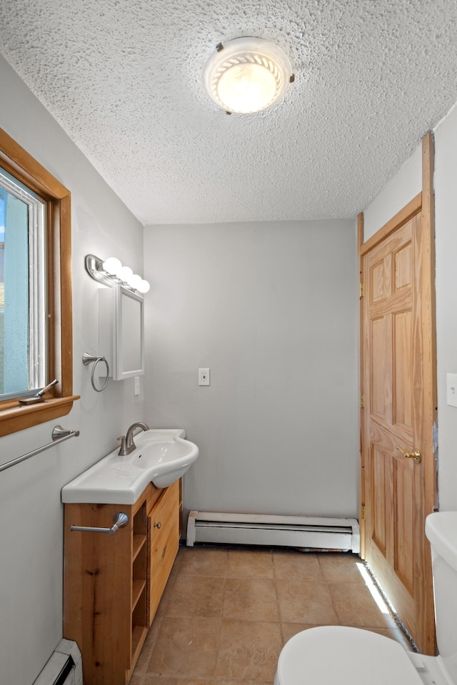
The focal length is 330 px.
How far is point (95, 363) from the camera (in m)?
1.58
